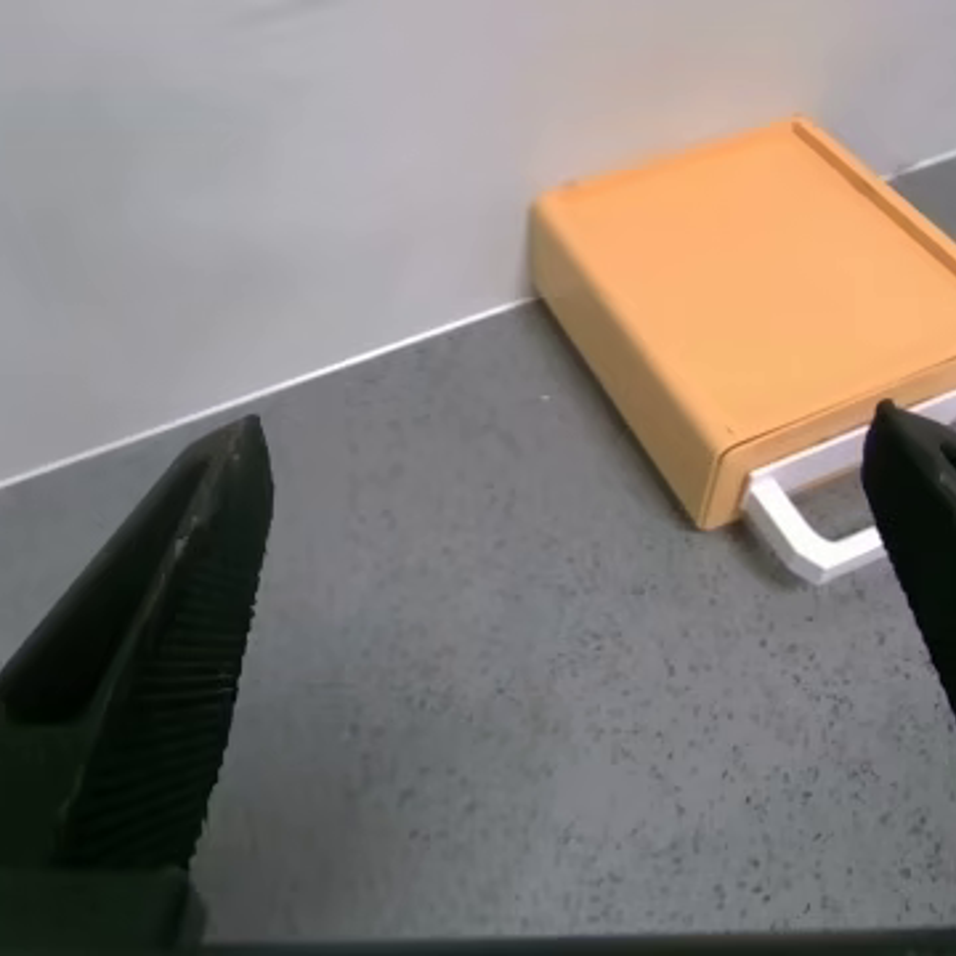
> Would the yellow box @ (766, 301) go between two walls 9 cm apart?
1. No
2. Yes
1
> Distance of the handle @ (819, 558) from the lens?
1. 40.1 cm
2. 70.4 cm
1
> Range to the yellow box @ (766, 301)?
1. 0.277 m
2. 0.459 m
2
